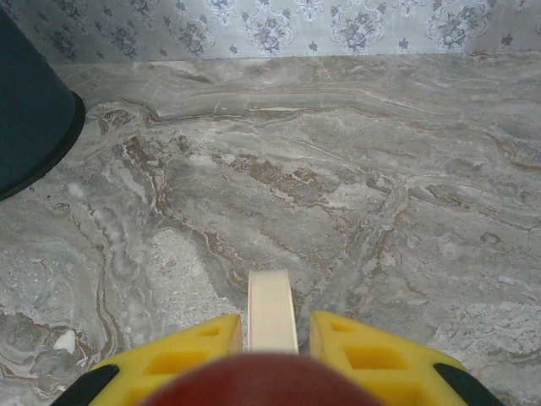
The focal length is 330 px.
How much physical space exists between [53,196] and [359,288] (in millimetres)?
361

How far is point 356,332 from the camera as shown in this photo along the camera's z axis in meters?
0.077

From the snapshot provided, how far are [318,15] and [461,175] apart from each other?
0.860 ft

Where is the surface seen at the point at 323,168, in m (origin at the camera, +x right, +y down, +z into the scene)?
(0.054, -0.036, 0.347)

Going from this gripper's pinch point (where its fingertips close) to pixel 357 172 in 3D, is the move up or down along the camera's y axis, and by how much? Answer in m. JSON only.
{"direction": "up", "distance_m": 0.067}

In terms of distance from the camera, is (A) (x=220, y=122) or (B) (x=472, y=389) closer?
(B) (x=472, y=389)

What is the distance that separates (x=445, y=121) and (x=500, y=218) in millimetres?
125

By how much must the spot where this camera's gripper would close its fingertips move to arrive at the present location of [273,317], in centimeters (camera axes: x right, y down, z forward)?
(0.0, 2.2, 7.2)

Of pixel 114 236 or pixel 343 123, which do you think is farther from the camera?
pixel 343 123

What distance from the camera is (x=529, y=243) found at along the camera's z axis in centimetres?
26.8

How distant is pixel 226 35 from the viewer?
0.461 m

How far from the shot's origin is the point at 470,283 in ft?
0.849

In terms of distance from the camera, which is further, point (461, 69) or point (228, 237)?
point (461, 69)

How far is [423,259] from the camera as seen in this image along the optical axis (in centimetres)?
27.6

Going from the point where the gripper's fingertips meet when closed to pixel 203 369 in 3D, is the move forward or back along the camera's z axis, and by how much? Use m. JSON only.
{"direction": "back", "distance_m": 0.030}

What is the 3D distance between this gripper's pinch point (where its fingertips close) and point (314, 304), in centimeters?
18.7

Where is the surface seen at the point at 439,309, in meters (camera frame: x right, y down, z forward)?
(0.130, 0.081, 0.252)

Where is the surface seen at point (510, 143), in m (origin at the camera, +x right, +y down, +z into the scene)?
(0.238, -0.060, 0.325)

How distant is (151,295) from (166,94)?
0.294 meters

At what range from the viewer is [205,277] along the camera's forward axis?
0.299 metres

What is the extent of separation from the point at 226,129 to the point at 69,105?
0.755 feet

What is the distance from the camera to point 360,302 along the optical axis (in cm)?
26.5

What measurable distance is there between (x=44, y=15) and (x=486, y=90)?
619 millimetres

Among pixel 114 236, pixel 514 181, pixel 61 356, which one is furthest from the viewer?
pixel 114 236

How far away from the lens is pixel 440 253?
27.6 cm

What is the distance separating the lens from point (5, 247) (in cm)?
35.8

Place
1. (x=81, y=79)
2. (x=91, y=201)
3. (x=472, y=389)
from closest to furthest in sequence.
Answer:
1. (x=472, y=389)
2. (x=91, y=201)
3. (x=81, y=79)
